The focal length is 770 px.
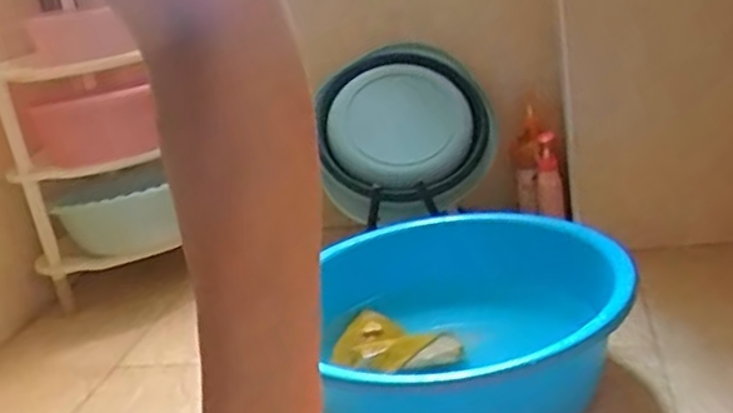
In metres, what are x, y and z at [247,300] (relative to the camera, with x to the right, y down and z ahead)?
(-0.051, 0.040, 0.326)

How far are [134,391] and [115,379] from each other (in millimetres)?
57

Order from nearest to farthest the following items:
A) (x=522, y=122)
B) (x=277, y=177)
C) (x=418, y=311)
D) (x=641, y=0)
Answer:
(x=277, y=177), (x=641, y=0), (x=418, y=311), (x=522, y=122)

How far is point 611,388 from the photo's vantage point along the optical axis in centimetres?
110.7

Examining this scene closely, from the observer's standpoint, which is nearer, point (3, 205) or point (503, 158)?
point (3, 205)

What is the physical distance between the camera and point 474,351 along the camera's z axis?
126.7 cm

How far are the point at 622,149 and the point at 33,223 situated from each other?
112.2 cm

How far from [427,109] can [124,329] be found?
2.374ft

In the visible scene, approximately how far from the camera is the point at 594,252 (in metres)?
1.054

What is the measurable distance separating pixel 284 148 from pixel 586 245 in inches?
32.72

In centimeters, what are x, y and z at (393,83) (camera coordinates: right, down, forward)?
(5.5, -25.4, 157.9)

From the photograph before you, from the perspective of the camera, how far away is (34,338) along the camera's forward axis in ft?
4.739

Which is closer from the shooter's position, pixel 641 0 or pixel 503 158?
pixel 641 0

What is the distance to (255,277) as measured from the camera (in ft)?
1.071

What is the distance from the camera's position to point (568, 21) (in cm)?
132.4

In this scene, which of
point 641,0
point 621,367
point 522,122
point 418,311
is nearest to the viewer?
point 621,367

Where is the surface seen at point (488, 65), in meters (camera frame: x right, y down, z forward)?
(0.282, -0.325, 1.770)

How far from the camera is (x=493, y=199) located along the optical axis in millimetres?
1666

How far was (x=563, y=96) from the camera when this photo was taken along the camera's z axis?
1.435 metres

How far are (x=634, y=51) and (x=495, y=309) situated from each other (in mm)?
480

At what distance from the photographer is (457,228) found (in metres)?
1.325

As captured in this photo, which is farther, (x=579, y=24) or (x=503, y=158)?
(x=503, y=158)

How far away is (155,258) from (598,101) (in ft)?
2.919
